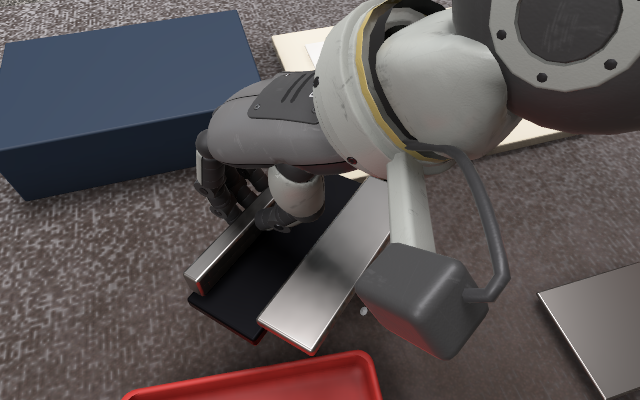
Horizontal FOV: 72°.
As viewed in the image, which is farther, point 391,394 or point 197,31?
point 197,31

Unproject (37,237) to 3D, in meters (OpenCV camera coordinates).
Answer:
(-0.221, 0.029, 0.346)

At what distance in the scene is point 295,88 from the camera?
0.184 m

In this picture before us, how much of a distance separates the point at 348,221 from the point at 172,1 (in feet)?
1.443

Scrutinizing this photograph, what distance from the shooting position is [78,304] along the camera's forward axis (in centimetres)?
31.3

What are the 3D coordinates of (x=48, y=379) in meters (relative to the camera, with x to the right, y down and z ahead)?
(-0.174, 0.115, 0.283)

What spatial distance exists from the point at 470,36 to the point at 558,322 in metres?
0.260

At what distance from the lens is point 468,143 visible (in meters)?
0.119

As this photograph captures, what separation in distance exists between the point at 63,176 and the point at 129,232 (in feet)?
0.234

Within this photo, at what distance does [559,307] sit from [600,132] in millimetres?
240

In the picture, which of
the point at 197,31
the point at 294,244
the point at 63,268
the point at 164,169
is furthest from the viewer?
the point at 197,31

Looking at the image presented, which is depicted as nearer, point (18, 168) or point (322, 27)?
point (18, 168)

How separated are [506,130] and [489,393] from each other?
21.5cm

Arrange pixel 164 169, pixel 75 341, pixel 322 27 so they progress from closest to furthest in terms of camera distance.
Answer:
pixel 75 341
pixel 164 169
pixel 322 27

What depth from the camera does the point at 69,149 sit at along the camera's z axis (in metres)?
0.337

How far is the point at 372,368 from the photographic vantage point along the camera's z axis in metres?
0.265

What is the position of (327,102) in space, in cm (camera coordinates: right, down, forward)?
(0.2, -3.2, 14.5)

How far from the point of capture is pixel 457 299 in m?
0.095

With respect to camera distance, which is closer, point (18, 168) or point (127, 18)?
point (18, 168)

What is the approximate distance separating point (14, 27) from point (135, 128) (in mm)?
312

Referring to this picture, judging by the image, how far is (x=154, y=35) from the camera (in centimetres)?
40.6

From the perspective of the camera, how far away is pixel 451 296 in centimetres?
9.4

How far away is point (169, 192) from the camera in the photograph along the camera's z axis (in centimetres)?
37.4
